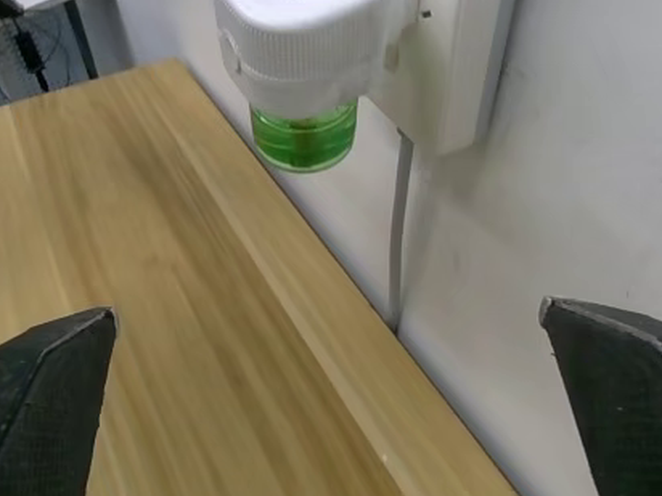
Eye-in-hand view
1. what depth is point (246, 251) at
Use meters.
It's roughly 0.488 m from the lens.
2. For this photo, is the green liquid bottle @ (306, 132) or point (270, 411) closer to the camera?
The nearer one is the green liquid bottle @ (306, 132).
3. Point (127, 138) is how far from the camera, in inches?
Depth: 24.2 in.
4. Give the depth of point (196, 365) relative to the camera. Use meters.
Somewhere near 0.412 m.
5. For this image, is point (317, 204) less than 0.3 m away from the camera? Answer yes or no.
No.
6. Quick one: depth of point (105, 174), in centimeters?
Roughly 57.2 cm.
